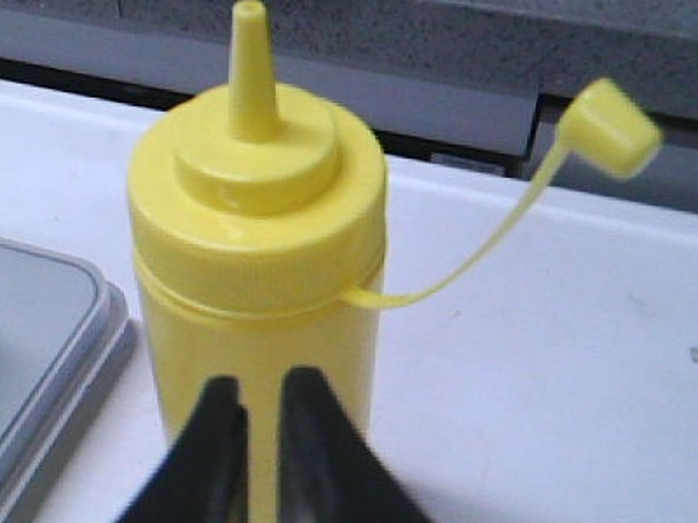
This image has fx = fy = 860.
How far is point [449, 164] from me, looking through this camera? Reply in plain English. Depth: 46.9 cm.
How far is point [302, 382] from me, looking through this camera? Reply in plain English. Close to 10.9 cm.
please estimate depth for point [27, 95]
Reply in plain English. Its depth is about 49.3 cm.
Is point [588, 433] in excess of 50 cm from the lens? Reply YES or NO. NO
